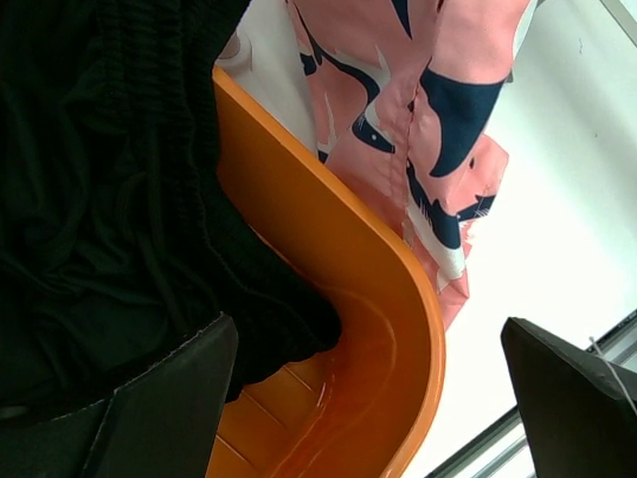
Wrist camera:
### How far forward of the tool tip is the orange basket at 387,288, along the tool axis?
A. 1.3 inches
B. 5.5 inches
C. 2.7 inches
C.

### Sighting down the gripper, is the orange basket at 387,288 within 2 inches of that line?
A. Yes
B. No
B.

